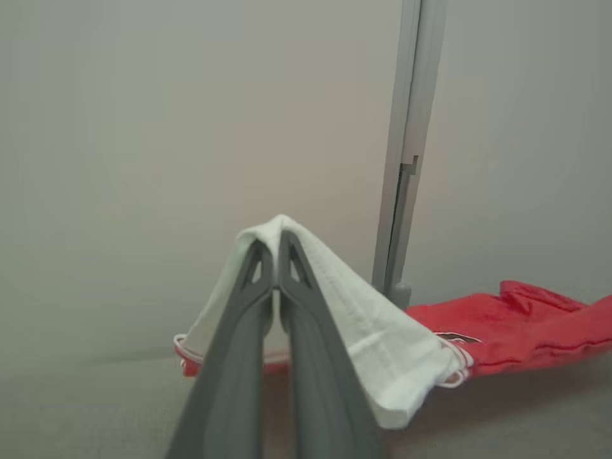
Determine the distance from the surface at <591, 243> to the grey post near <405, 159>. Answer in a sentence.
=> They're about 47.2 cm apart.
Let me check the distance from the surface at <596, 20> to the surface at <349, 131>. Answer in a sentence.
=> They're about 43.9 cm apart.
How far off is the surface at <442, 119> from whoever took this picture? Answer in a sentence.
=> The surface at <442, 119> sits about 52.2 cm away.
In this picture, how far from the camera is the grey post near <405, 159>? Tell me briefly.
=> 53.8 cm or so.
The surface at <14, 390>: more than 50 cm from the lens or not? Yes or no?
=> No.
In this picture, how far from the camera is the surface at <607, 181>? Tell me briefly.
=> Somewhere near 61.6 cm.
